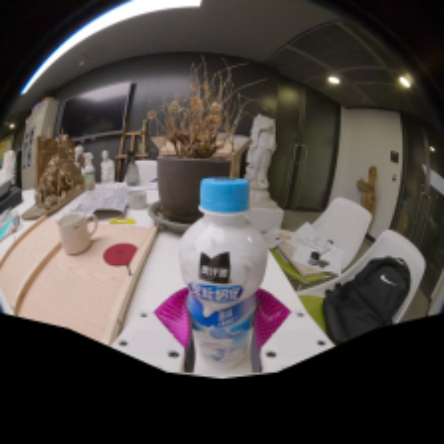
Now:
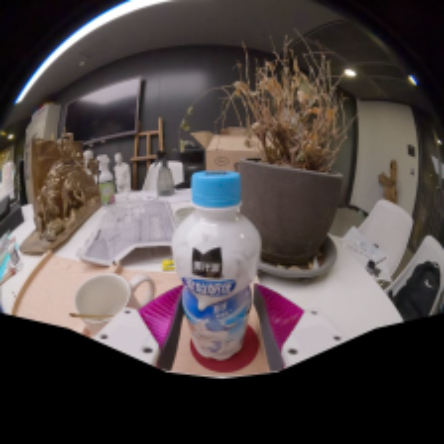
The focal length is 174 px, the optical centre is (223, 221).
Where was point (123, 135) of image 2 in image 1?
[111, 134]
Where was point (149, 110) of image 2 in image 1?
[136, 111]
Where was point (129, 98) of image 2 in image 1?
[120, 99]
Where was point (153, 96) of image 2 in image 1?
[141, 98]
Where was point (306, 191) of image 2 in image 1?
[182, 171]
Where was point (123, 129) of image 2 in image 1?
[112, 128]
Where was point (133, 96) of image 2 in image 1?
[123, 98]
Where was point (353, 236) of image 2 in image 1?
[306, 232]
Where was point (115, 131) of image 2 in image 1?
[105, 130]
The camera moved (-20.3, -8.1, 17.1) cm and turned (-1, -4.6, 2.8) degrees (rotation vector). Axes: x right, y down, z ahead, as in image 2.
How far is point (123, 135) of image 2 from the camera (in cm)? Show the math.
In image 1: (111, 134)
Lens distortion: too large to triangulate
Depth ≈ 188.8 cm
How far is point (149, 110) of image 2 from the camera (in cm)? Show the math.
In image 1: (136, 111)
Lens distortion: too large to triangulate
Depth ≈ 182.0 cm
